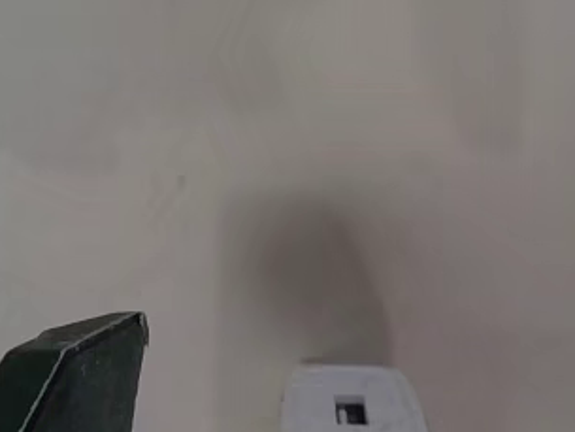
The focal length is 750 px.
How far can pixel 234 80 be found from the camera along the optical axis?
13.2cm

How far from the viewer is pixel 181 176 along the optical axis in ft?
0.44

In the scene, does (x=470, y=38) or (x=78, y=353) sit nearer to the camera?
(x=78, y=353)

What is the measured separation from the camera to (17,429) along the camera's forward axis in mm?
67

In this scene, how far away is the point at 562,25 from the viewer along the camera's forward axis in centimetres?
13.3

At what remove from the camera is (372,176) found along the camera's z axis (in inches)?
5.30

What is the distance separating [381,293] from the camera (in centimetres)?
13.6

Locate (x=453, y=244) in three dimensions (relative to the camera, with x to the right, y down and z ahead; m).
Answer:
(0.030, 0.005, 0.135)

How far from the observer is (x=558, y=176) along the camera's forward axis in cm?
13.5

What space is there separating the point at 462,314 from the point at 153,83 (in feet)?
0.23

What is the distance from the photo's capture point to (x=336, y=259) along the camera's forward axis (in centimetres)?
13.6

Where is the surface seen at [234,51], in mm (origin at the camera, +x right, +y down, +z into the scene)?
(-9, -28, 131)

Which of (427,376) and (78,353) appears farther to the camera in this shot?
(427,376)

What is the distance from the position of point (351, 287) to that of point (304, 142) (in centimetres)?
2.8

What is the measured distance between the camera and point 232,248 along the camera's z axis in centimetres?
13.5

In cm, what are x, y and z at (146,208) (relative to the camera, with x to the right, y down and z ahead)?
(-2.5, -0.1, 13.4)

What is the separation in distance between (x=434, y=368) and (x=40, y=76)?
0.09 m

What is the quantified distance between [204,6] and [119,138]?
0.03 m

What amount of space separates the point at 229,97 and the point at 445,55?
3.9cm
